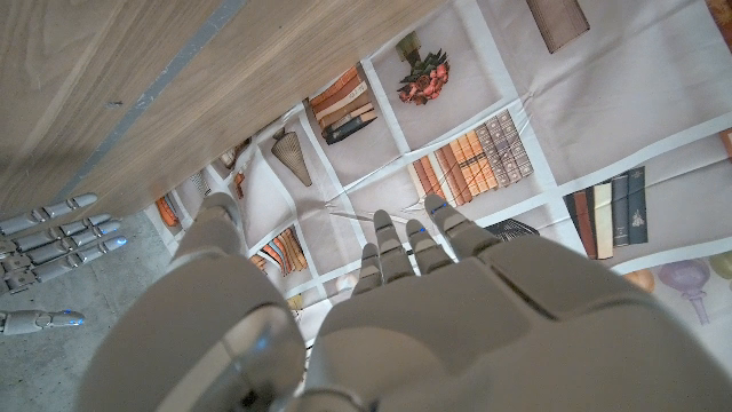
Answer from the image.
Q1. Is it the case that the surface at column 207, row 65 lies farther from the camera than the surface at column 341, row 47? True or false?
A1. false

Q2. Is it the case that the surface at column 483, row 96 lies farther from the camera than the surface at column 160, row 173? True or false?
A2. false

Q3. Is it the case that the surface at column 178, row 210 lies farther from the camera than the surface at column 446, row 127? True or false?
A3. true

